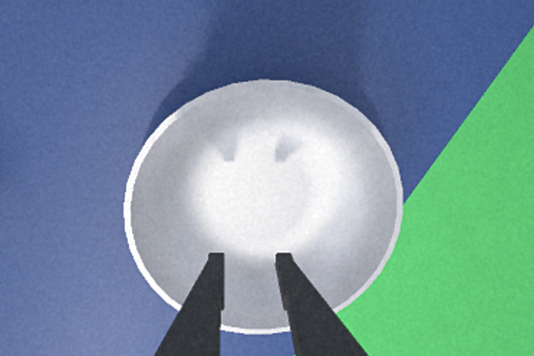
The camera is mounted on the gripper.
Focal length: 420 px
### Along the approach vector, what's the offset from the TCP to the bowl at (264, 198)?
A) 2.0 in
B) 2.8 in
B) 2.8 in

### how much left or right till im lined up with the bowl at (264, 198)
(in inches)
0.5 in right.

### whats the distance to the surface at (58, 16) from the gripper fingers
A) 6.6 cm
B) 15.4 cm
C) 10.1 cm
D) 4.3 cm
B) 15.4 cm

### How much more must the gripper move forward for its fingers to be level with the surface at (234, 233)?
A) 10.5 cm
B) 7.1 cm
B) 7.1 cm

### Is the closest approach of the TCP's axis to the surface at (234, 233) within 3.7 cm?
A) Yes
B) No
A) Yes

